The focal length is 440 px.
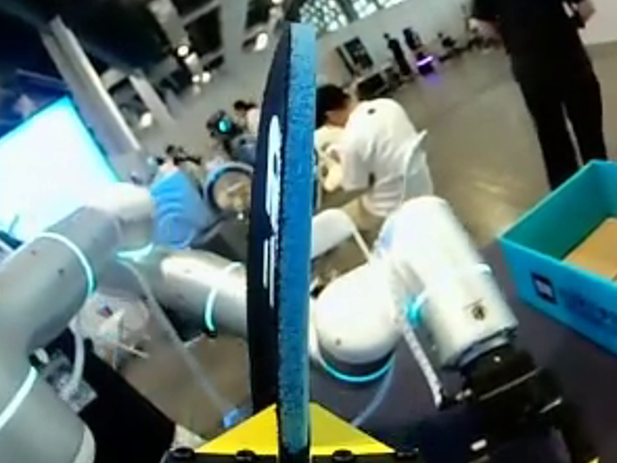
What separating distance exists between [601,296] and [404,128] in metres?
1.883

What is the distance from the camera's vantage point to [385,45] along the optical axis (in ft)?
22.829

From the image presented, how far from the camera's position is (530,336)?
0.680 m

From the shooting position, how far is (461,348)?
40.7cm

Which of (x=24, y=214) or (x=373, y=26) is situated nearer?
(x=24, y=214)

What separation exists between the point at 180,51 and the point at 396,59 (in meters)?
3.645

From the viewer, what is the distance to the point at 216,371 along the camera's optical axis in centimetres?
302.0

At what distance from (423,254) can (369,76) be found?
713.3 centimetres

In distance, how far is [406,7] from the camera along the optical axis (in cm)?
675.0

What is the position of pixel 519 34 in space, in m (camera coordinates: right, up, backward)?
(0.928, 0.867, -1.639)

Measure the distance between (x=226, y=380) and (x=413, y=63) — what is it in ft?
20.307

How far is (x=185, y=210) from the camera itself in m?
3.104

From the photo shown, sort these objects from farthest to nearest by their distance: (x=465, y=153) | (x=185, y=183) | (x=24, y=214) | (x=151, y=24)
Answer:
(x=151, y=24) > (x=465, y=153) > (x=185, y=183) > (x=24, y=214)

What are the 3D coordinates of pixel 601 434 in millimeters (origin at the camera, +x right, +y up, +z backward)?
(385, -261, -437)

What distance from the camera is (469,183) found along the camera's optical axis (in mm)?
3354

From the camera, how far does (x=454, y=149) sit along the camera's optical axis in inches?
165.70

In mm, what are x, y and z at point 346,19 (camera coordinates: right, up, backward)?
(650, 3577, -6842)

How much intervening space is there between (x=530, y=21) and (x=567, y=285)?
150.7cm

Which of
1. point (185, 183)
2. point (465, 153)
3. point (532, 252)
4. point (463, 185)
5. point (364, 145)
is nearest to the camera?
point (532, 252)

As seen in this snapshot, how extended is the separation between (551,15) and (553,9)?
33mm

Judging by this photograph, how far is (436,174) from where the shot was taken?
3915 millimetres

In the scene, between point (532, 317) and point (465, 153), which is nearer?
point (532, 317)

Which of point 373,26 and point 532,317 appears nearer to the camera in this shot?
point 532,317
